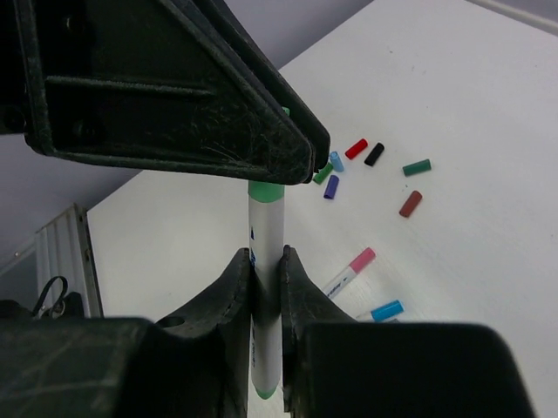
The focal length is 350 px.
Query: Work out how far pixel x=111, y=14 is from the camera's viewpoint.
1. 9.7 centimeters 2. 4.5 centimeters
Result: 1.
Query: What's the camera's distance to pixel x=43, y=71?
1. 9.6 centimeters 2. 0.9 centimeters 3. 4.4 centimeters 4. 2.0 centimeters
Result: 1.
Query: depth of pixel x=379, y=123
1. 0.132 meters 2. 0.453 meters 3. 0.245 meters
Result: 2.
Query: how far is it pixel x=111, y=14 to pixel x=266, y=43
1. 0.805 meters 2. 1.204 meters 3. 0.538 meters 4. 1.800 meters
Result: 3.
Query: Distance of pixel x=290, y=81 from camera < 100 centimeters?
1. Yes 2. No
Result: 1.
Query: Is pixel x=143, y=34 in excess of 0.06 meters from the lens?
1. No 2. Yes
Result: 2.
